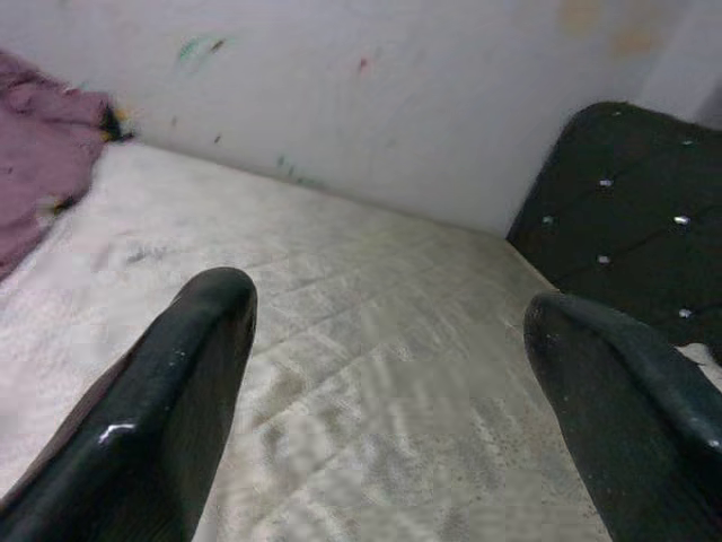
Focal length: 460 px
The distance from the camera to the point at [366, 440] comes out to 0.609 m.
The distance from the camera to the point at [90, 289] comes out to 0.671 m.
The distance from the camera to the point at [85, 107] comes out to 1.068 m.
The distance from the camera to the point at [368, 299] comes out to 0.936 m.
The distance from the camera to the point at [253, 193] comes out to 1.196 m.
